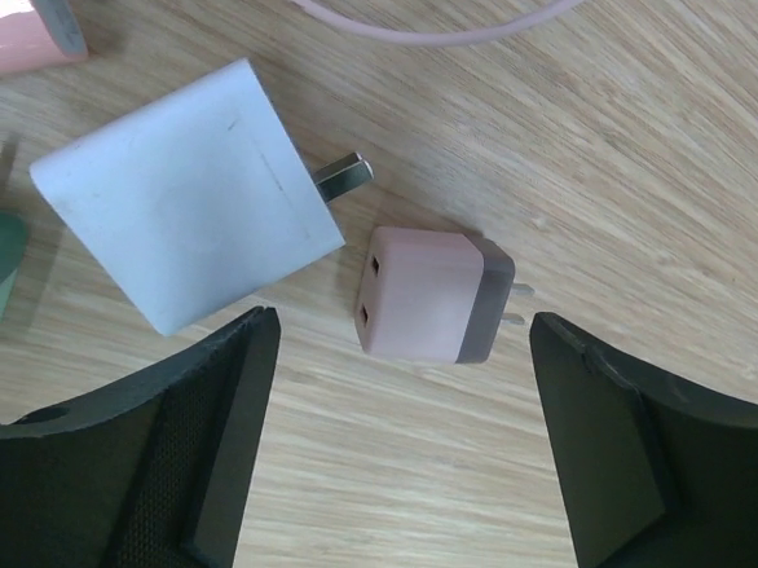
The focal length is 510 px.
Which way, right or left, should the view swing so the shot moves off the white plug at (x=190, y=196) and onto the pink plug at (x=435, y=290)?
right
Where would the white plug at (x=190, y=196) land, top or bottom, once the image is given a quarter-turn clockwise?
top
